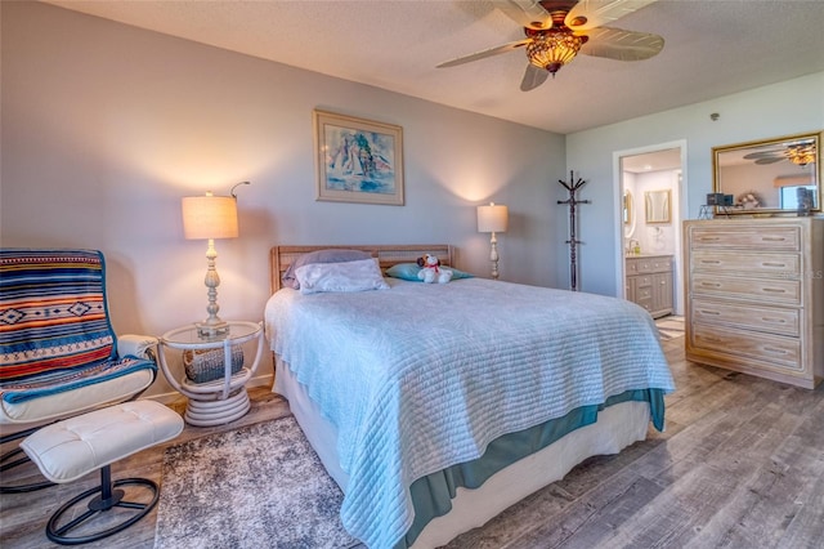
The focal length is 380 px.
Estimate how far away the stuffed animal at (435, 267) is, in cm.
331.4
